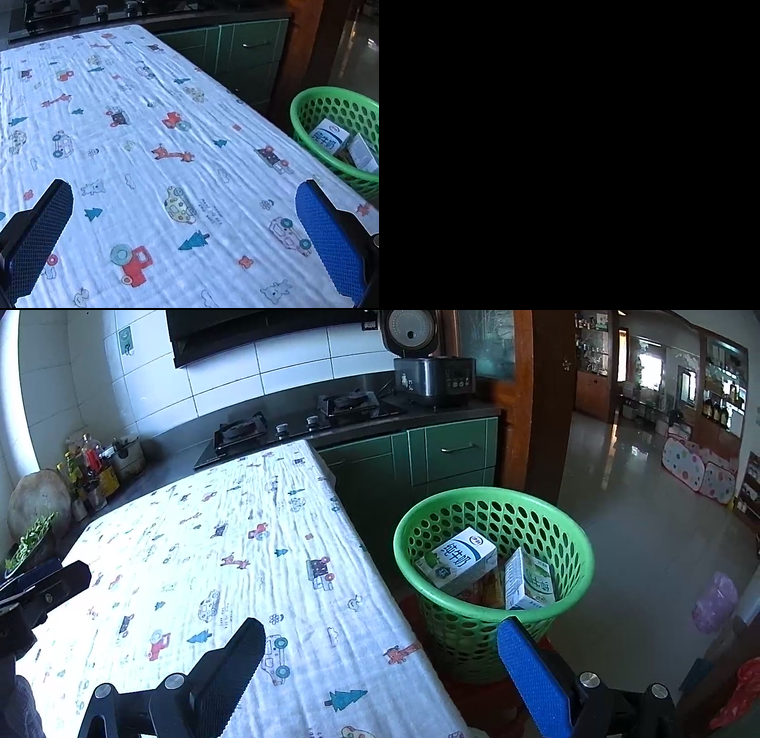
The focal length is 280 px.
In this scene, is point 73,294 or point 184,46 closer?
point 73,294

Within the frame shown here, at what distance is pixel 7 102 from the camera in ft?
1.296

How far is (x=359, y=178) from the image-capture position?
0.367 m

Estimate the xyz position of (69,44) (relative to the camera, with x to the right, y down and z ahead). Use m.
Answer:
(-0.289, -0.252, 0.582)

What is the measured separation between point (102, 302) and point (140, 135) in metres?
0.223

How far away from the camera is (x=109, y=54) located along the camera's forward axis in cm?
54.8

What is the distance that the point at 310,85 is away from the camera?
4.181 feet

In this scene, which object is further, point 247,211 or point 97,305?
point 247,211

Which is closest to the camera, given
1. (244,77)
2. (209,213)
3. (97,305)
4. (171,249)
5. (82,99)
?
(97,305)

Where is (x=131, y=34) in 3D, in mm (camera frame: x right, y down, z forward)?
(-147, -295, 642)

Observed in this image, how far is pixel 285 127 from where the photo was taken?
1.424m

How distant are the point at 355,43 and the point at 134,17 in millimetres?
3585

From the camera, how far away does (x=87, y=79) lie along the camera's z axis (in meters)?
0.464

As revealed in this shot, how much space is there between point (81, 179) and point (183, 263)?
0.484ft

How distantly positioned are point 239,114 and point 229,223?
0.192m

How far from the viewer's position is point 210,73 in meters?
1.032

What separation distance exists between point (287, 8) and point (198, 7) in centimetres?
45.4

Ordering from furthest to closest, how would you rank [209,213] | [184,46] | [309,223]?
1. [184,46]
2. [209,213]
3. [309,223]

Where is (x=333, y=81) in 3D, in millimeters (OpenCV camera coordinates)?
(1313, -603, 2230)

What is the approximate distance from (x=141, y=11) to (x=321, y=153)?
0.755 metres

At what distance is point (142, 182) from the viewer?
30.9cm

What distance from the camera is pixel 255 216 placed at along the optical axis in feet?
0.934

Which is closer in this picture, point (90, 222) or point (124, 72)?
point (90, 222)
